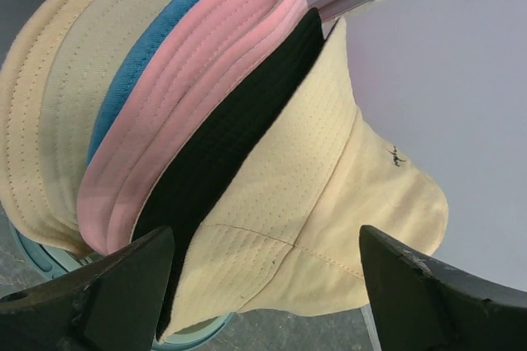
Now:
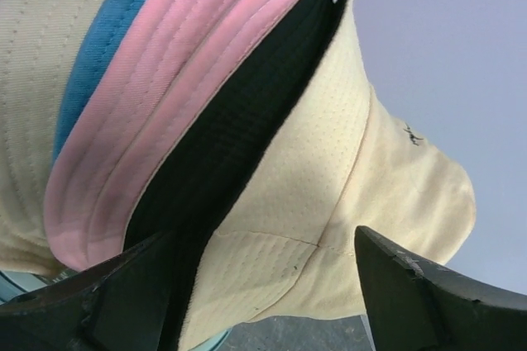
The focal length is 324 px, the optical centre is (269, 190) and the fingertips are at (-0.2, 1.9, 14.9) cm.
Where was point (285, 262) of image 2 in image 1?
[264, 256]
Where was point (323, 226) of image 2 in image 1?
[298, 229]
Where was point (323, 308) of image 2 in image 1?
[300, 302]
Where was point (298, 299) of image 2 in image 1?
[277, 292]
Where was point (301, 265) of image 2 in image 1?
[279, 261]
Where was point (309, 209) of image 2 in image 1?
[286, 213]
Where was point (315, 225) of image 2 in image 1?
[291, 228]
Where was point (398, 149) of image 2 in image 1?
[376, 169]
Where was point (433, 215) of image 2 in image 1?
[402, 229]
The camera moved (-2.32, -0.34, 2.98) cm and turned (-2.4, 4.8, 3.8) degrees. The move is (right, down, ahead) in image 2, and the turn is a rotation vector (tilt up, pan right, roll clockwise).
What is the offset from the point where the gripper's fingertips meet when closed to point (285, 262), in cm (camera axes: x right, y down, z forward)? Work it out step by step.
Same point in image 1: (264, 256)
Lens distortion: small
Without the rotation = (264, 256) rotated by (2.4, -4.8, -3.8) degrees = (241, 243)
Parallax in x = 241 - 285 = -44 px
Pixels from centre = 241 - 269 = -28 px
Depth = (focal length * move right - pixels from centre * move ahead) / parallax = (324 * (-2.32) - (-28) * 2.98) / (-44) = (-751.68 - (-83.44)) / (-44) = -668.24 / (-44) = 15.2 cm
Right of the camera = (x - centre x) * depth / focal length = (285 - 269) * 15.2 / 324 = 0.8 cm
Down from the camera = (y - centre y) * depth / focal length = (262 - 190) * 15.2 / 324 = 3.4 cm
Offset = (right, down, depth) - fingertips = (0.8, 3.4, 15.2) - (-0.2, 1.9, 14.9) = (1.0, 1.5, 0.3) cm
Between the fingers? maybe
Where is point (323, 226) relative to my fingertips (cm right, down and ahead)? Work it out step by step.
Same point in image 1: (298, 229)
Lens distortion: small
Without the rotation = (298, 229) rotated by (2.4, -4.8, -3.8) degrees = (273, 214)
Parallax in x = 273 - 323 = -50 px
Pixels from centre = 273 - 269 = 4 px
Depth = (focal length * move right - pixels from centre * move ahead) / parallax = (324 * (-2.32) - 4 * 2.98) / (-50) = (-751.68 - 11.92) / (-50) = -763.6 / (-50) = 15.3 cm
Right of the camera = (x - centre x) * depth / focal length = (323 - 269) * 15.3 / 324 = 2.6 cm
Down from the camera = (y - centre y) * depth / focal length = (226 - 190) * 15.3 / 324 = 1.7 cm
Offset = (right, down, depth) - fingertips = (2.6, 1.7, 15.3) - (-0.2, 1.9, 14.9) = (2.8, -0.2, 0.4) cm
Between the fingers? maybe
